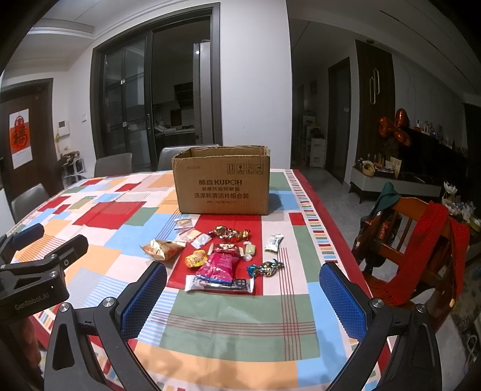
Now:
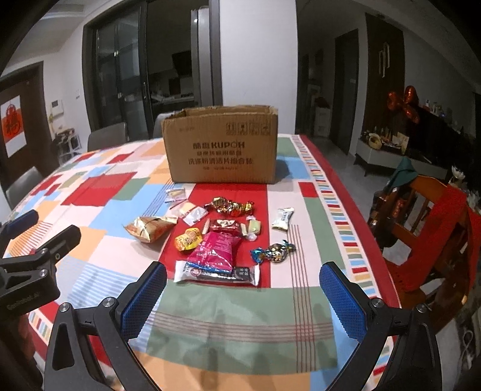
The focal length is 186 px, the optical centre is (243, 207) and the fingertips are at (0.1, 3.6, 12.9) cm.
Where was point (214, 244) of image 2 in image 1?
[217, 261]
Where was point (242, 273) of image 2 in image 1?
[240, 283]
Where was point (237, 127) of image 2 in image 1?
[235, 167]
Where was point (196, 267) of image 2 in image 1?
[203, 279]
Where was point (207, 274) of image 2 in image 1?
[212, 284]
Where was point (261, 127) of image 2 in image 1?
[255, 167]
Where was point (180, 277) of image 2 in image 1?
[190, 287]
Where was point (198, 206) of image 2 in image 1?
[203, 233]
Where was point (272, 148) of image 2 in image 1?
[265, 185]
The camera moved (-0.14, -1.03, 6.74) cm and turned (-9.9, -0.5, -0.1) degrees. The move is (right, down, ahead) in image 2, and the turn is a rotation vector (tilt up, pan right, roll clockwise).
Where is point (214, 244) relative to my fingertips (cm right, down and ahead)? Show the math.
Match in image 1: (217, 261)
Lens distortion: too large to triangulate
Estimated depth: about 22.7 cm
Right of the camera: about -3.6 cm
Down from the camera: about 4.7 cm
Offset = (right, down, depth) - fingertips = (-3.6, 4.7, 22.7) - (0.1, 3.6, 12.9) = (-3.7, 1.1, 9.8) cm
Would closing now pinch that exact spot? no
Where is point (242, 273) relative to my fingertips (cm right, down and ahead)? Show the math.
Match in image 1: (240, 283)
Lens distortion: too large to triangulate
Estimated depth: about 20.8 cm
Right of the camera: about -0.1 cm
Down from the camera: about 7.8 cm
Offset = (right, down, depth) - fingertips = (-0.1, 7.8, 20.8) - (0.1, 3.6, 12.9) = (-0.2, 4.2, 7.9) cm
Would closing now pinch that exact spot? no
